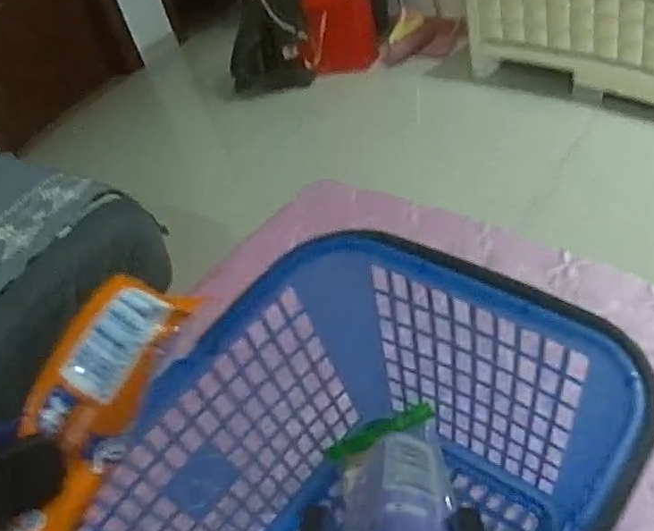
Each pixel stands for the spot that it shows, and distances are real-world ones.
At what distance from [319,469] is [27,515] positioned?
0.206 metres

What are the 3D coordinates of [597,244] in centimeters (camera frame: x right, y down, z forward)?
(52.3, -5.9, 98.4)

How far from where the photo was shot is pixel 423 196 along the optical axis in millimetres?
1216

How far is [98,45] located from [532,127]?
7.485 ft

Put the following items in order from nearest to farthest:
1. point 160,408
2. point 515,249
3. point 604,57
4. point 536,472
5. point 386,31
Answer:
point 160,408
point 536,472
point 515,249
point 604,57
point 386,31

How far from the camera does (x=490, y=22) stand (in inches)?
55.98

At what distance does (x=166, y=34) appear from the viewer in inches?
109.44

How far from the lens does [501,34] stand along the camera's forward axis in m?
1.429

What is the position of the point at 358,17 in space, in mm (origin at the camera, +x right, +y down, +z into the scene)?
(83, -841, 1710)

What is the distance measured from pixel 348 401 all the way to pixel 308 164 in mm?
1182

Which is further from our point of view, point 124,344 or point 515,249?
point 515,249

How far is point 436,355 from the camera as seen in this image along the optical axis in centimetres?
25.6

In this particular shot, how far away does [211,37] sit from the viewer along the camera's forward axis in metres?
2.705

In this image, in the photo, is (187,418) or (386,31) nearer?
(187,418)

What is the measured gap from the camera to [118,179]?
1.740 m

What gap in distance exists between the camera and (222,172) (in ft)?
5.072

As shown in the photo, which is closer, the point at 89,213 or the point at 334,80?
the point at 89,213

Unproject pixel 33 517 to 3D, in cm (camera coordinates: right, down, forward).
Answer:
(-7.9, 6.0, 11.7)

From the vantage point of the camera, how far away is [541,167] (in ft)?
3.913

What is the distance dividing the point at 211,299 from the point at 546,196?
89.8 cm

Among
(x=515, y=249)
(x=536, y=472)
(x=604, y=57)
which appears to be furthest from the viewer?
(x=604, y=57)

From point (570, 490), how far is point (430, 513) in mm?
163

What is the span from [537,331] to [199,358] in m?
0.140
